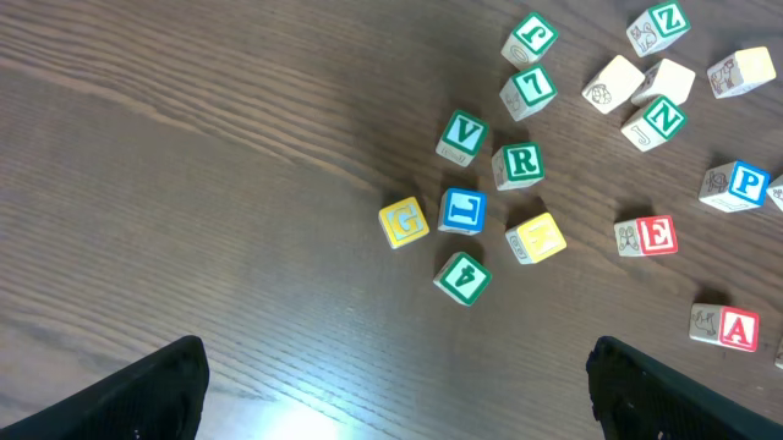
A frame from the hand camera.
### Would the gripper have to move left or right to meet the cube seen at (x=732, y=193)?
A: left B: right
B: right

